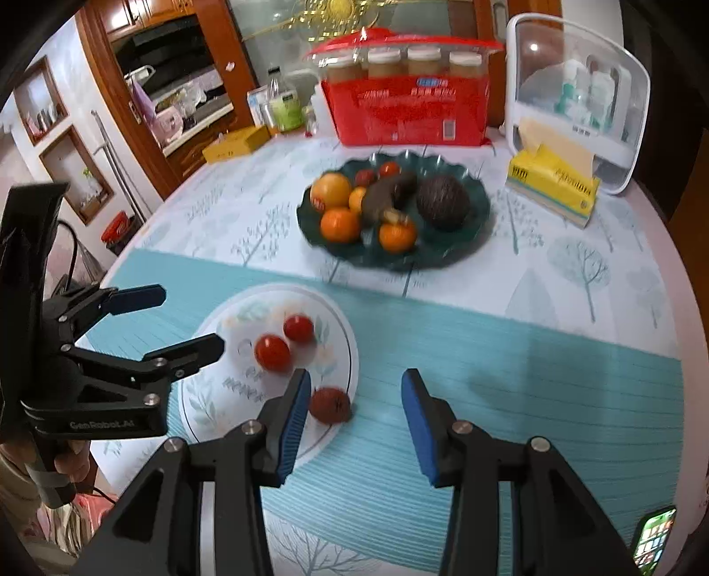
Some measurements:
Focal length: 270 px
Of the teal mat seen at <531, 376> and the point at <264, 449>, which one is farther from the camera? the teal mat seen at <531, 376>
Please tell me the depth of the dark red date seen at <330, 403> as seen from the camera. (Unit: mm) No need to be exact. Write numbers in words. one hundred eighty-eight millimetres
which one is more distant the point at <302, 105> or the point at <345, 267> the point at <302, 105>
Please report the distance between the lens and the point at <397, 269>. (Unit: mm) No need to be exact. Write numbers in words. two hundred seventy-six millimetres
Calculate the distance from the dark red date seen at <330, 403> to the point at <264, 449>. (Unit: mm) No need to be exact. Write numbers in words. one hundred twenty millimetres
How far does the point at <447, 152> lie from the point of view of this shot, in mm? No need to be exact. Write numbers in words. four hundred five millimetres
